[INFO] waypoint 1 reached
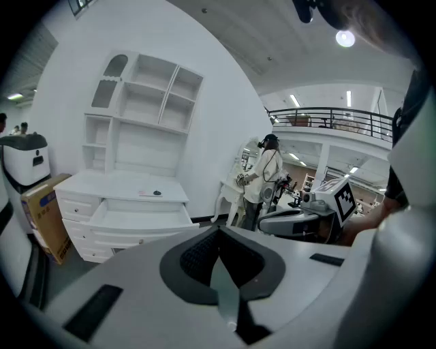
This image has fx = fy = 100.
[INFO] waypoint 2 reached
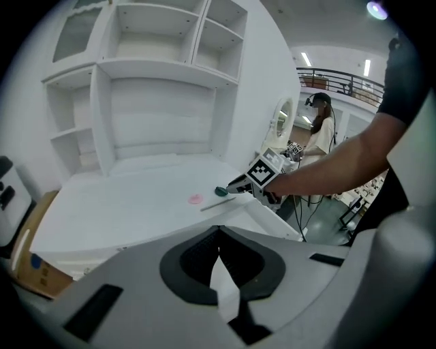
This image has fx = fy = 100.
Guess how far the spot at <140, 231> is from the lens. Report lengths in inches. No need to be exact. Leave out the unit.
8
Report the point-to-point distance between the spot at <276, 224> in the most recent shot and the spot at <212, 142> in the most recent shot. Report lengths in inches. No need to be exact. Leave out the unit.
28
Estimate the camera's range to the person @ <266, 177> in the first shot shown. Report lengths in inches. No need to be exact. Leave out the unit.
40
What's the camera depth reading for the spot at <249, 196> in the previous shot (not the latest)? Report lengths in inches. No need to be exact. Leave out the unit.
46
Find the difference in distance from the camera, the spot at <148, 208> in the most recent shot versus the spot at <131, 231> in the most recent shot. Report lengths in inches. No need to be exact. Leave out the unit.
3
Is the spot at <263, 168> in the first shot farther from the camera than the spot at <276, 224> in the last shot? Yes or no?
yes
